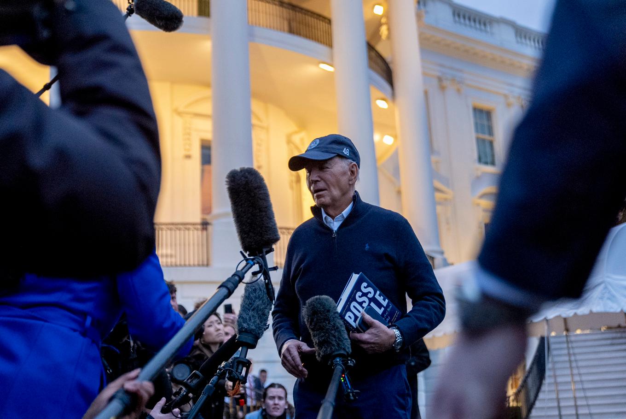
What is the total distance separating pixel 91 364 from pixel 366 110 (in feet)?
40.1

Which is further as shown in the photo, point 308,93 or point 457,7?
point 457,7

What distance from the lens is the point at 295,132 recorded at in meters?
17.2

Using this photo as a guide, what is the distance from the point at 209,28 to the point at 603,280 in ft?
30.6

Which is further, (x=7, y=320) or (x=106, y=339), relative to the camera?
(x=106, y=339)

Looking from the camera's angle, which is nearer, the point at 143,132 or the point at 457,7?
the point at 143,132

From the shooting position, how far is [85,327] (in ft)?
5.52

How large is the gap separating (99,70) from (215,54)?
1193 centimetres

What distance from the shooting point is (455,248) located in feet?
63.3

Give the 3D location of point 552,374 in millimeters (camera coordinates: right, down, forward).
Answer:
(5166, 3560, 13578)

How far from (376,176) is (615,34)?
12.6m

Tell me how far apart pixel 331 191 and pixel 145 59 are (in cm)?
1257

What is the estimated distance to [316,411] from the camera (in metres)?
2.88

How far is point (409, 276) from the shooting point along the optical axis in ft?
10.1

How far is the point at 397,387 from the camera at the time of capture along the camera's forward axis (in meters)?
2.82

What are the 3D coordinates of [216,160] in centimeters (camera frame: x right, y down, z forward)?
(-183, -93, 1184)

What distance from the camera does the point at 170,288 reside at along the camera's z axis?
4.60 meters

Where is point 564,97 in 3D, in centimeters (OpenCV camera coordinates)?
(34, -15, 85)

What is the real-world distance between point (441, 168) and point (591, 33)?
1910 cm

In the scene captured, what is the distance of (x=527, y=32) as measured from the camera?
23062mm

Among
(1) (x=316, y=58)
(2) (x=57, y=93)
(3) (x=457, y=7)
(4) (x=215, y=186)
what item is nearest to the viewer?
(2) (x=57, y=93)

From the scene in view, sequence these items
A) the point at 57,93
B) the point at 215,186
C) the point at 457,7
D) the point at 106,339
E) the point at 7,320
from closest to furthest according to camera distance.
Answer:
the point at 57,93, the point at 7,320, the point at 106,339, the point at 215,186, the point at 457,7

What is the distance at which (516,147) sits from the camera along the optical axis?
881 millimetres
